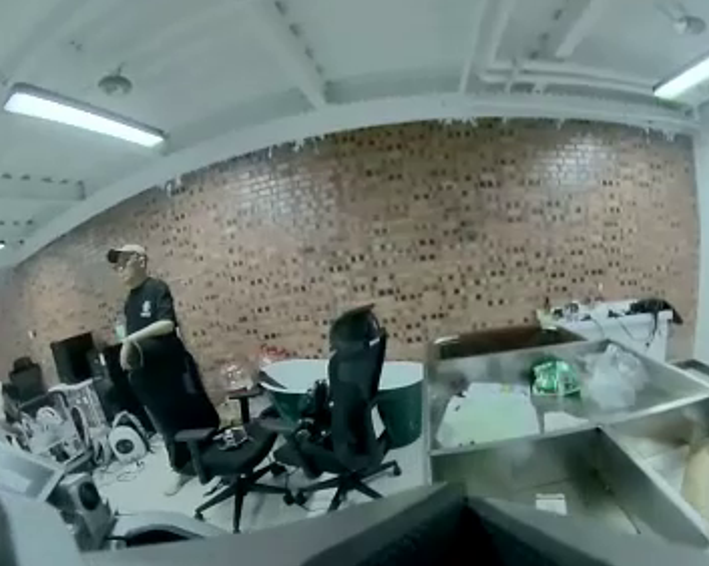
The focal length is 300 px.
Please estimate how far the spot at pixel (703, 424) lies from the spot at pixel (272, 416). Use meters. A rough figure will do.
2.5
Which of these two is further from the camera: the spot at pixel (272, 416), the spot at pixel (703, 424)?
spot at pixel (272, 416)
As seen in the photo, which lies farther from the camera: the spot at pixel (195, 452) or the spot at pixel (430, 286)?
spot at pixel (430, 286)
